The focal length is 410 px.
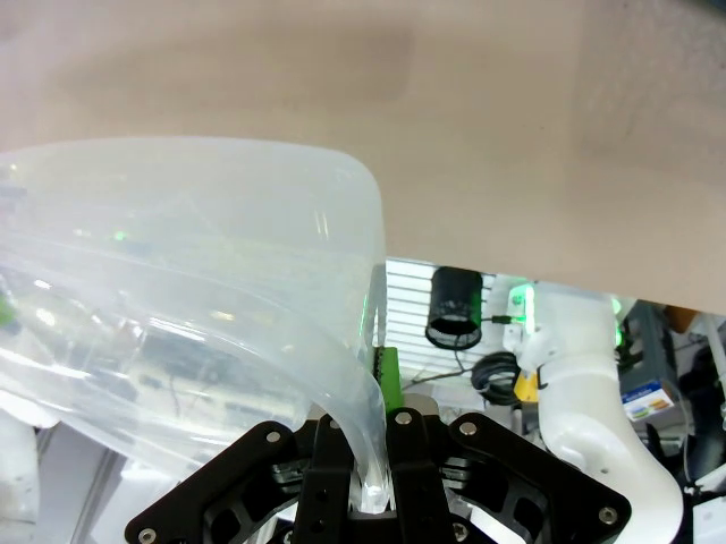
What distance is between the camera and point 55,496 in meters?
2.115

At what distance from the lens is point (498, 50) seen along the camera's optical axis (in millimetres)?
240

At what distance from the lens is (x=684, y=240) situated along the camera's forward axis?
0.309m

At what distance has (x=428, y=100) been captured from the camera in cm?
28.1

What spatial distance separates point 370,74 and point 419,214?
13.4 centimetres

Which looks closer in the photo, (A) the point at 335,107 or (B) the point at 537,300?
(A) the point at 335,107

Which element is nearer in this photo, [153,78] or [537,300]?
[153,78]

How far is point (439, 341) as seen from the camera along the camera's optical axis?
1.877 feet

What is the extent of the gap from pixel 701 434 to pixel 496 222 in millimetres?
2011

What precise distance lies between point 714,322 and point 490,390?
140.4 cm

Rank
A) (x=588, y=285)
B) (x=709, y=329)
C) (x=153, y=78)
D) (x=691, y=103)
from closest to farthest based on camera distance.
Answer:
(x=691, y=103)
(x=153, y=78)
(x=588, y=285)
(x=709, y=329)

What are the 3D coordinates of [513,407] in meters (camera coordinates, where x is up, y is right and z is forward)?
(-0.266, 0.313, 0.796)

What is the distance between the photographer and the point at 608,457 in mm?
364

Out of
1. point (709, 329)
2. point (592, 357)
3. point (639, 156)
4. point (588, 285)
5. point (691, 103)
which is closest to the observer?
point (691, 103)

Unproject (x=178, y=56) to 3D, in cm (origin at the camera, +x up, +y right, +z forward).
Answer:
(18.5, -15.2, 28.1)

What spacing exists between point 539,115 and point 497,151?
0.045 m

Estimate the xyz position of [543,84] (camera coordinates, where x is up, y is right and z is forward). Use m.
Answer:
(0.139, 0.128, 0.250)

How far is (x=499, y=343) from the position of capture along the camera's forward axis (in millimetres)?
704

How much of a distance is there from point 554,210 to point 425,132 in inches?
5.13

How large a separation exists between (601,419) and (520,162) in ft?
0.981

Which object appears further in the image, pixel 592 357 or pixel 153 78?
pixel 592 357

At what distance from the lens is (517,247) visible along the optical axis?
0.365 meters

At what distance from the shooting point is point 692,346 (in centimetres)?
160.1
